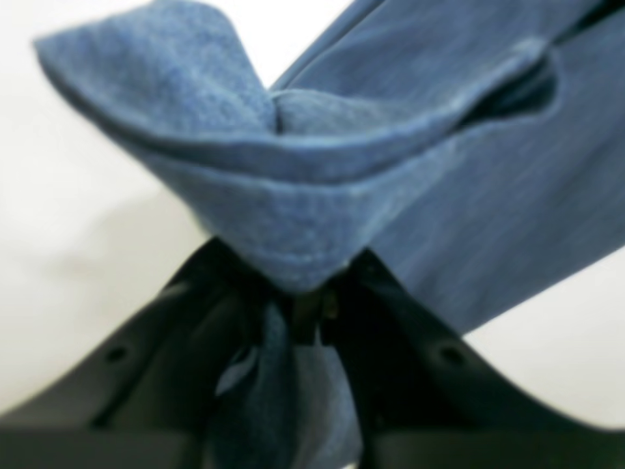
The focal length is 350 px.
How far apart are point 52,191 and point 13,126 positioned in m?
0.052

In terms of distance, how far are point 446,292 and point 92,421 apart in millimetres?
148

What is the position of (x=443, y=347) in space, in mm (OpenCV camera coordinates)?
(24, 21, 66)

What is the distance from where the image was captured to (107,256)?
220 millimetres

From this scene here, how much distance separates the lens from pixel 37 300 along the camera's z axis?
238 mm

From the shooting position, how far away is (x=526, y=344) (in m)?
0.179

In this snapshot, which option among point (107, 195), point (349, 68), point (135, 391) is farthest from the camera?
point (107, 195)

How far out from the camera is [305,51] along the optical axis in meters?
0.177

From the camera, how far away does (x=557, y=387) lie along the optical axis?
0.181 metres

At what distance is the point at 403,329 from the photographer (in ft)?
0.230

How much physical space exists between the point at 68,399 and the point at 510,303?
6.73 inches

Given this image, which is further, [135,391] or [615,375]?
[615,375]

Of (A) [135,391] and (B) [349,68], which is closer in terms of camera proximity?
(A) [135,391]

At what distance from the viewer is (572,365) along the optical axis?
17.9 centimetres

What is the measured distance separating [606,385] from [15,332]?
0.369 m

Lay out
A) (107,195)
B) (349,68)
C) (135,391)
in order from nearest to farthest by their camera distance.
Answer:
(135,391)
(349,68)
(107,195)

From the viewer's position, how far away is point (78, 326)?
0.233 m

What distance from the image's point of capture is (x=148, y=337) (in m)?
0.064

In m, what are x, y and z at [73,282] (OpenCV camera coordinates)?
(-0.162, 0.032, 0.229)

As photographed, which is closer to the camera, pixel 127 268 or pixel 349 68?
pixel 349 68

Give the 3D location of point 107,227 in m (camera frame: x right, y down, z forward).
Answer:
(-0.130, -0.005, 0.217)

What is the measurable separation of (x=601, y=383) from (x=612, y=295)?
4.4 cm

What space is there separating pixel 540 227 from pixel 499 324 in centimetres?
4.8
